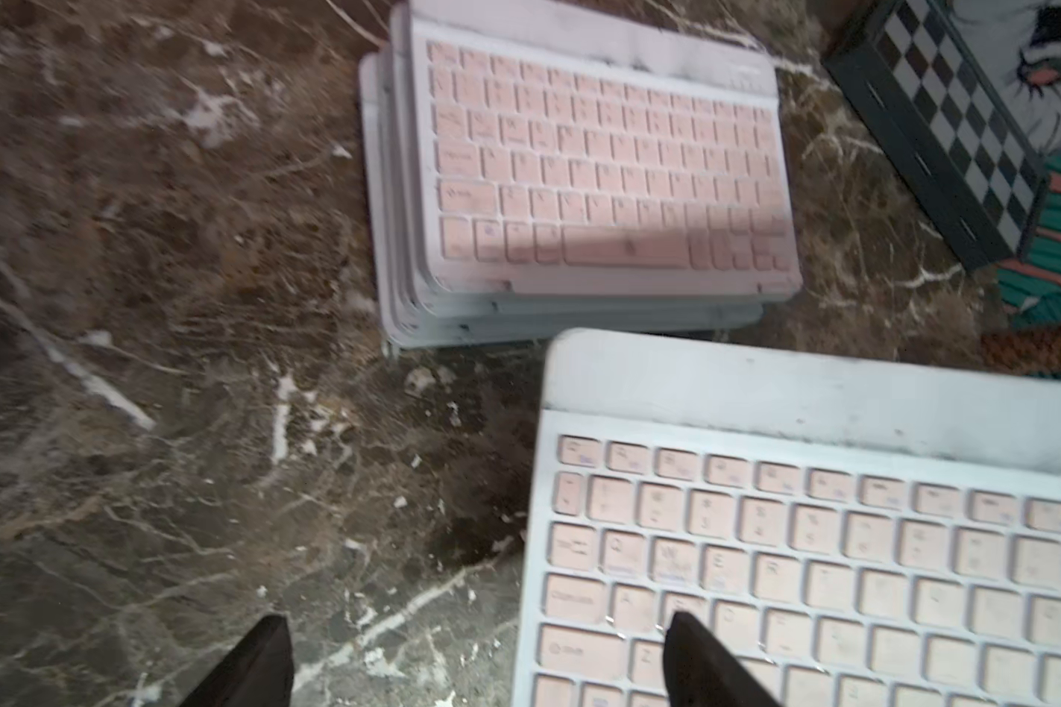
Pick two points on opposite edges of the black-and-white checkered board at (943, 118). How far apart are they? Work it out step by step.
True size ≈ 25.6 cm
Edges: (869, 10), (1028, 242)
Size in pixels = √((1028 − 869)² + (242 − 10)²) = 281 px
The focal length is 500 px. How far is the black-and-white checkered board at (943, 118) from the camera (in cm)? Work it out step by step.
Distance from the camera = focal length × true size / size in pixels = 500 × 25.6 / 281 = 45.6 cm
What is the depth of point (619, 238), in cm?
27.8
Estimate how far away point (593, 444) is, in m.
0.168
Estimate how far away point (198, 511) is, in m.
0.226
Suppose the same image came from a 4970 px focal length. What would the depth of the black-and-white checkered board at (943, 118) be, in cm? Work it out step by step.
Distance from the camera = focal length × true size / size in pixels = 4970 × 25.6 / 281 = 452.8 cm
